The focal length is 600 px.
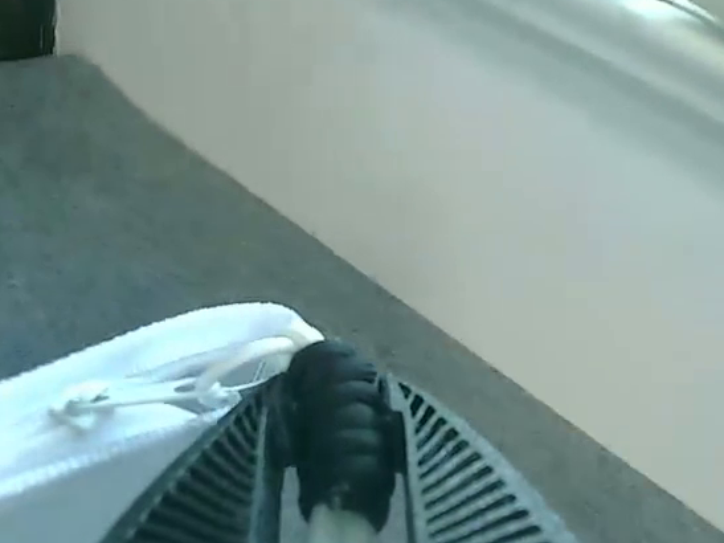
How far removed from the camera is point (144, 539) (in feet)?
0.26

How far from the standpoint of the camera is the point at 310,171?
509 mm

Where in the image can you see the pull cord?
(179, 386)

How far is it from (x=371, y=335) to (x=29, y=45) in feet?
1.61

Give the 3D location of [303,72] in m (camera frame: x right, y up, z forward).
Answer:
(-0.045, 0.155, 0.470)

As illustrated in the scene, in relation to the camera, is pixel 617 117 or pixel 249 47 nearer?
pixel 617 117

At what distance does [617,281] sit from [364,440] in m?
0.35

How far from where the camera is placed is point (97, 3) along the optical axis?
0.59m

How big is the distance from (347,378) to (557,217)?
33.3 centimetres

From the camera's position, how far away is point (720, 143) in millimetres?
343

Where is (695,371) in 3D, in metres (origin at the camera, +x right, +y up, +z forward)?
(0.235, -0.070, 0.410)

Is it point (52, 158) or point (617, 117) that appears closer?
point (617, 117)

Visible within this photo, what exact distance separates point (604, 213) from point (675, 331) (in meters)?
0.10

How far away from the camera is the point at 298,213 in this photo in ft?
1.77

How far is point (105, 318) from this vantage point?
0.40 m

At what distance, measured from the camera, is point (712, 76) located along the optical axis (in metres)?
0.33

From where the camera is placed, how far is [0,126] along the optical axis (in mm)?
530
